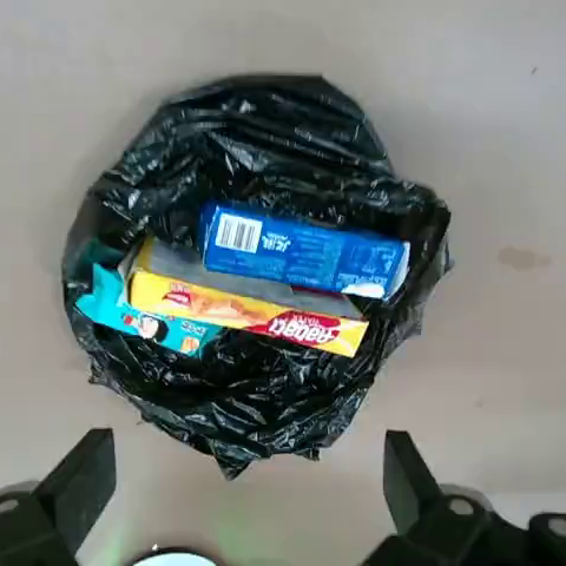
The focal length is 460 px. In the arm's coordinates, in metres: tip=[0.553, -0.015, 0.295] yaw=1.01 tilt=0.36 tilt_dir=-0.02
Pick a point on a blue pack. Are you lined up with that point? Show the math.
Blue pack: pixel (244, 242)
Where the gripper would land: (214, 230)
Error right in the picture ~ 0.023 m
Error up in the picture ~ -0.012 m
Picture right, in the arm's axes = (cos(yaw), sin(yaw)) = (cos(1.01), sin(1.01)) = (0.532, 0.847)
Picture up, in the arm's axes = (-sin(yaw), cos(yaw)) = (-0.847, 0.532)
Move = error right * picture right + error up * picture up = 0.023 * (0.532, 0.847) + (-0.012) * (-0.847, 0.532) = (0.022, 0.013) m
Goal = tip + move = (0.553, -0.015) + (0.022, 0.013) = (0.575, -0.002) m
Distance to move = sqrt(0.022**2 + 0.013**2) = 0.026 m
Lined up (within 0.02 m)? 0.026 >= 0.02, so no
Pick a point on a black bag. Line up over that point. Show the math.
Black bag: pixel (287, 146)
Where the gripper would land: (214, 230)
Error right in the picture ~ 0.064 m
Error up in the picture ~ 0.059 m
Picture right, in the arm's axes = (cos(yaw), sin(yaw)) = (cos(1.01), sin(1.01)) = (0.532, 0.847)
Picture up, in the arm's axes = (-sin(yaw), cos(yaw)) = (-0.847, 0.532)
Move = error right * picture right + error up * picture up = 0.064 * (0.532, 0.847) + 0.059 * (-0.847, 0.532) = (-0.016, 0.086) m
Goal = tip + move = (0.553, -0.015) + (-0.016, 0.086) = (0.537, 0.071) m
Distance to move = sqrt((-0.016)**2 + 0.086**2) = 0.087 m
Lined up to begin with (within 0.02 m)? 0.087 >= 0.02, so no
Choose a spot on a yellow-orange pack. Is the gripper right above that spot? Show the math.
Yellow-orange pack: pixel (171, 283)
Where the gripper would land: (214, 230)
Error right in the picture ~ -0.037 m
Error up in the picture ~ -0.031 m
Picture right, in the arm's axes = (cos(yaw), sin(yaw)) = (cos(1.01), sin(1.01)) = (0.532, 0.847)
Picture up, in the arm's axes = (-sin(yaw), cos(yaw)) = (-0.847, 0.532)
Move = error right * picture right + error up * picture up = -0.037 * (0.532, 0.847) + (-0.031) * (-0.847, 0.532) = (0.007, -0.048) m
Goal = tip + move = (0.553, -0.015) + (0.007, -0.048) = (0.560, -0.063) m
Distance to move = sqrt(0.007**2 + (-0.048)**2) = 0.049 m
Lined up (within 0.02 m)? 0.049 >= 0.02, so no
